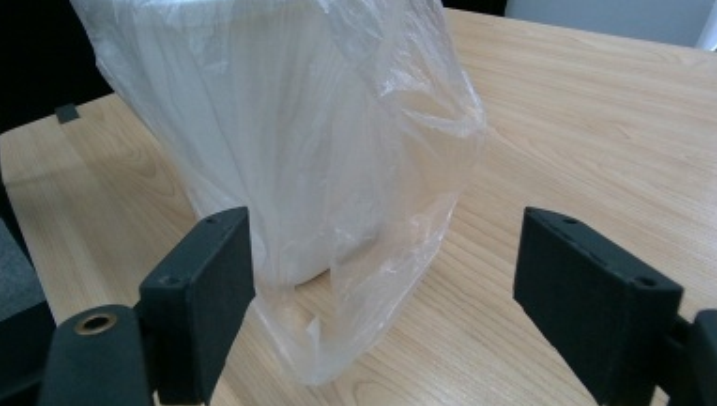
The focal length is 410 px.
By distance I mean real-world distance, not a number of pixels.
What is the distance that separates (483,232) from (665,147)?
170 mm

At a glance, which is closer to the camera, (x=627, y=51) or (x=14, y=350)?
(x=14, y=350)

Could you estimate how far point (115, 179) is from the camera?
1.108 ft

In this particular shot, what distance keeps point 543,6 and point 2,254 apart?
7.078 ft

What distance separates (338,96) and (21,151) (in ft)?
1.30

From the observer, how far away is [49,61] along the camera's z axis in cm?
87.0

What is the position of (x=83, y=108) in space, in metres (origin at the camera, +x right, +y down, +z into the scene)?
(-0.316, -0.109, 0.460)

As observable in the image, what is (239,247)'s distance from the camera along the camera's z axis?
0.09 meters

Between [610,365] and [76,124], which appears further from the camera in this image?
[76,124]

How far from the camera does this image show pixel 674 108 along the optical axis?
0.35 meters

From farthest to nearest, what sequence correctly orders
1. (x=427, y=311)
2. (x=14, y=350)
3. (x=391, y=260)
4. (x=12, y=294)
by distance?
(x=12, y=294) > (x=14, y=350) > (x=391, y=260) > (x=427, y=311)

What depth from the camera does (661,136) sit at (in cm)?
31.9

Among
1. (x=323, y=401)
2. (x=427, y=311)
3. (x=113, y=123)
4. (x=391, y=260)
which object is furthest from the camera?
(x=113, y=123)

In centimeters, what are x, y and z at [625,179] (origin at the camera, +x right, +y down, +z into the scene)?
(18.4, -1.6, 28.4)

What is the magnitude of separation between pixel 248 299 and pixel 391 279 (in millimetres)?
141

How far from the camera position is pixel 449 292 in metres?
0.22

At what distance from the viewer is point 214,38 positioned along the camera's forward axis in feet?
0.43

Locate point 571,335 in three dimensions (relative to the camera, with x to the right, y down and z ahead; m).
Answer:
(0.043, 0.027, 0.082)

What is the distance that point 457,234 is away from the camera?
0.843 feet

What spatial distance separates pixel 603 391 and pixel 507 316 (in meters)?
0.14

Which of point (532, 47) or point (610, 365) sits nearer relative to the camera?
point (610, 365)

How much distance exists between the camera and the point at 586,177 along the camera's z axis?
0.29 meters

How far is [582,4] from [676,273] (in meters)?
1.77
